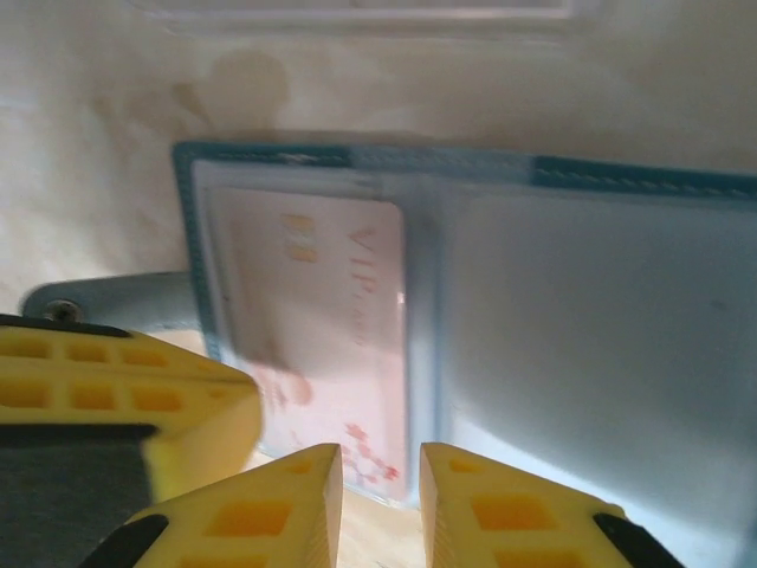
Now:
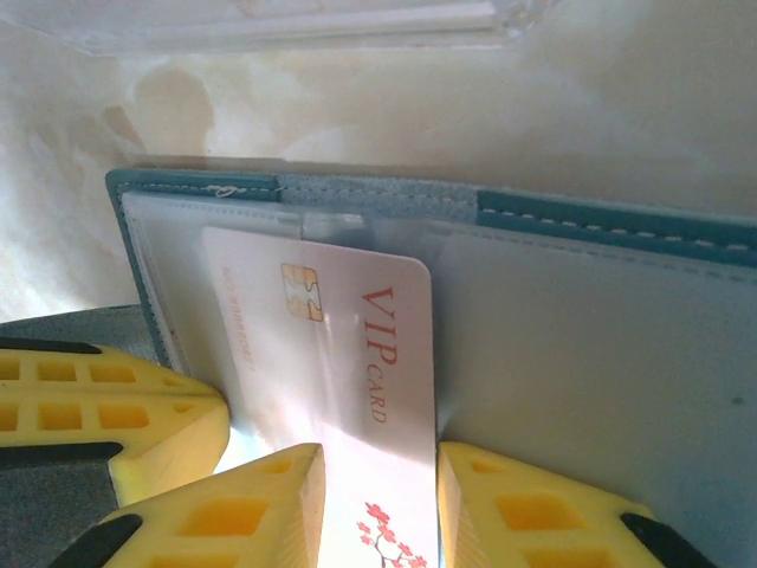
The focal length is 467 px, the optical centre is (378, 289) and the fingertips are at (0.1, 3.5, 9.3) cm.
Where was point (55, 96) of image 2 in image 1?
[118, 72]
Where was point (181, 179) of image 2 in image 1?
[252, 148]
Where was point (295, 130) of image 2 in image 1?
[367, 107]
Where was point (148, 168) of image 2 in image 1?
[213, 140]
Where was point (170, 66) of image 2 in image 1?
[251, 48]
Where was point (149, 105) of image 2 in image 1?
[222, 83]
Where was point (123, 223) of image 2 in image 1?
[183, 190]
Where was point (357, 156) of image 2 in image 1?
[424, 130]
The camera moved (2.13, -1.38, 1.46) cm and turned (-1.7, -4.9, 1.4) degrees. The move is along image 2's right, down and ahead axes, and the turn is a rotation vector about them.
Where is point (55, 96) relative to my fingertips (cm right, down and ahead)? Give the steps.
In image 1: (118, 72)
Lens distortion: small
Corrected for the turn = (118, 72) rotated by (1.7, 4.9, -1.4) degrees = (160, 70)
Disparity in x = 160 - 55 = 105 px
Pixels from centre = 160 - 378 = -218 px
Depth = (focal length * move right - pixels from centre * move ahead) / disparity = (467 * 2.13 - (-218) * 1.46) / 105 = (994.71 - (-318.28)) / 105 = 1312.99 / 105 = 12.5 cm
Right of the camera ~ -8.8 cm
Down from the camera ~ -5.2 cm
Offset = (right, down, depth) - fingertips = (-8.8, -5.2, 12.5) - (0.1, 3.5, 9.3) = (-8.9, -8.7, 3.2) cm
Is that point where the fingertips would close? no
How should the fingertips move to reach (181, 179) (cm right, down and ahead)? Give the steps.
In image 1: (252, 148)
Lens distortion: small
Corrected for the turn = (252, 148) rotated by (1.7, 4.9, -1.4) degrees = (290, 138)
Disparity in x = 290 - 181 = 109 px
Pixels from centre = 290 - 378 = -88 px
Depth = (focal length * move right - pixels from centre * move ahead) / disparity = (467 * 2.13 - (-88) * 1.46) / 109 = (994.71 - (-128.48)) / 109 = 1123.19 / 109 = 10.3 cm
Right of the camera = (x - centre x) * depth / focal length = (181 - 378) * 10.3 / 467 = -4.3 cm
Down from the camera = (y - centre y) * depth / focal length = (179 - 289) * 10.3 / 467 = -2.4 cm
Offset = (right, down, depth) - fingertips = (-4.3, -2.4, 10.3) - (0.1, 3.5, 9.3) = (-4.4, -5.9, 1.0) cm
Is that point where the fingertips would close? no
